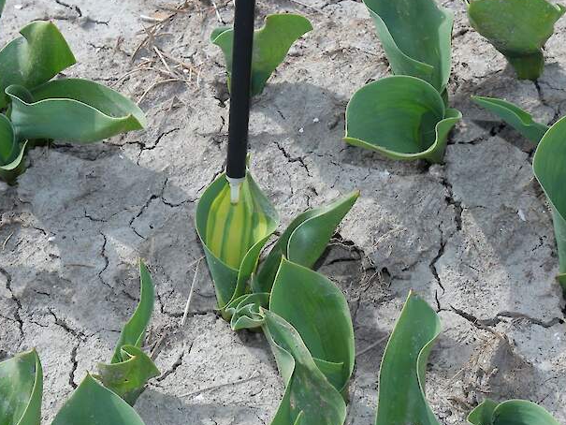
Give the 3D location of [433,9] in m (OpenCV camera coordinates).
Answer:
(0.37, -0.50, 2.67)

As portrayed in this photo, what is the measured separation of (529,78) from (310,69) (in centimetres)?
57

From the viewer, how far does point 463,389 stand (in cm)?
222

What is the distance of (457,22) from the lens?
3017mm

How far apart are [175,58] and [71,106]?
55 centimetres

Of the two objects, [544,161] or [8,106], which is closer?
[544,161]

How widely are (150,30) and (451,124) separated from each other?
0.97m

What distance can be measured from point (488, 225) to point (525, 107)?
16.4 inches

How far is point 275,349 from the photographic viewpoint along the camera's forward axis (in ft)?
6.63

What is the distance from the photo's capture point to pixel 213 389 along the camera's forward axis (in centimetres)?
222

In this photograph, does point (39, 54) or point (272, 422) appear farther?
point (39, 54)

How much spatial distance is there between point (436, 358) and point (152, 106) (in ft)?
3.33

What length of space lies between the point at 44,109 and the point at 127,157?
294mm

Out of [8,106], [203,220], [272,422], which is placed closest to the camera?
[272,422]

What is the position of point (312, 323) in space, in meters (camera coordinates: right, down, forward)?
(0.06, 0.22, 2.14)

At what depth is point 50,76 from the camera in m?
2.63

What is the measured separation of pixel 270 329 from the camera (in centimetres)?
202

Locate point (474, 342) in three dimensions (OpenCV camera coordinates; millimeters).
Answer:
(410, 277, 2313)

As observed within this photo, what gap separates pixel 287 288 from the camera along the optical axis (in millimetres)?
2105

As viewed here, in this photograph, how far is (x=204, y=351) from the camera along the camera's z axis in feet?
7.51

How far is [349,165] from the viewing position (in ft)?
8.70

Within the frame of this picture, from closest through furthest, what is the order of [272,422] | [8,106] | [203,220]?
[272,422] → [203,220] → [8,106]

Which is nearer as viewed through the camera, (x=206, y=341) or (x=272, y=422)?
(x=272, y=422)
